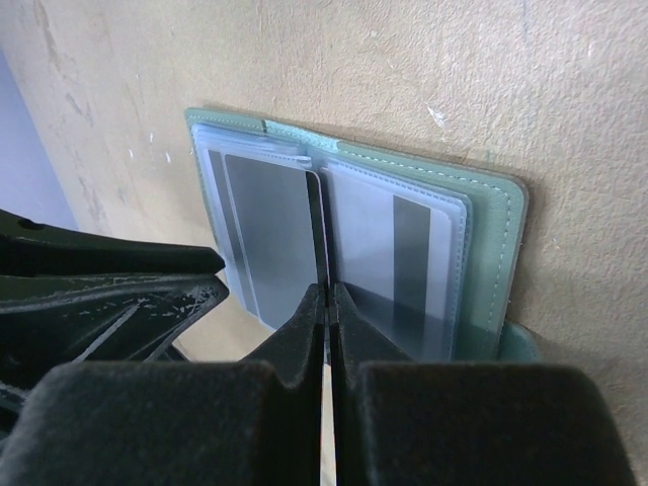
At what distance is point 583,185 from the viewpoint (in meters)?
0.08

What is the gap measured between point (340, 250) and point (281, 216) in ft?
0.09

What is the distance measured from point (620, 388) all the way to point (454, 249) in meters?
0.05

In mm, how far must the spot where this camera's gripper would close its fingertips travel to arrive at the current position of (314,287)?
13

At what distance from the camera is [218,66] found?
0.539 feet

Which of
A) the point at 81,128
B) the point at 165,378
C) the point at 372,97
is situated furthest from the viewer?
the point at 81,128

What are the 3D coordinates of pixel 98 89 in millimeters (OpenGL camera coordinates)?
(-172, 118, -292)

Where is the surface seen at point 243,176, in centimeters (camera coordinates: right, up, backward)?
(-3.5, 2.9, -15.8)

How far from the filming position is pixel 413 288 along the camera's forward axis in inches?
4.66

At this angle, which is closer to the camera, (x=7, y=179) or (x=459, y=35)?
(x=459, y=35)

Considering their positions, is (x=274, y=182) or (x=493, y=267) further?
(x=274, y=182)

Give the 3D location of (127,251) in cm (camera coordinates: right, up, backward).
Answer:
(-8.9, -0.1, -17.2)

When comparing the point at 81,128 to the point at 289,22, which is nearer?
the point at 289,22

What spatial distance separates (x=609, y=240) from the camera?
3.25 inches

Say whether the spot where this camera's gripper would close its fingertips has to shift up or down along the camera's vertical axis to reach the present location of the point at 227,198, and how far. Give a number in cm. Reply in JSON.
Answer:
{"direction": "up", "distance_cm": 3.8}

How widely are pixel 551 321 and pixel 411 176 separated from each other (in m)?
0.05

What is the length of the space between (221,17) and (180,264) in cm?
10.5

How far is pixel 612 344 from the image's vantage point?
9.0cm

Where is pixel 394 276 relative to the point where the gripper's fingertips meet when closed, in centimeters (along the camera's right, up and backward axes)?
(2.1, 0.7, 2.6)

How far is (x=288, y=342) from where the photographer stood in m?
0.09

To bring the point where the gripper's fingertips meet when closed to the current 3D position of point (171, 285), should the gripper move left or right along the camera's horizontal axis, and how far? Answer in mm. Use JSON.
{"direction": "left", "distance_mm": 64}

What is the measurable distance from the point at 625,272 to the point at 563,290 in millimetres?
14

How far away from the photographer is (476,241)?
0.328 feet

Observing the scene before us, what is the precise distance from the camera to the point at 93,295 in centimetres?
15.0

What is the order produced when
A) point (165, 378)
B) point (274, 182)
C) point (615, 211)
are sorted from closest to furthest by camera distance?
point (165, 378), point (615, 211), point (274, 182)

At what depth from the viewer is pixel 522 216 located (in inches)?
3.54

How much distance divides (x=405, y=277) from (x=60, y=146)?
21.09 inches
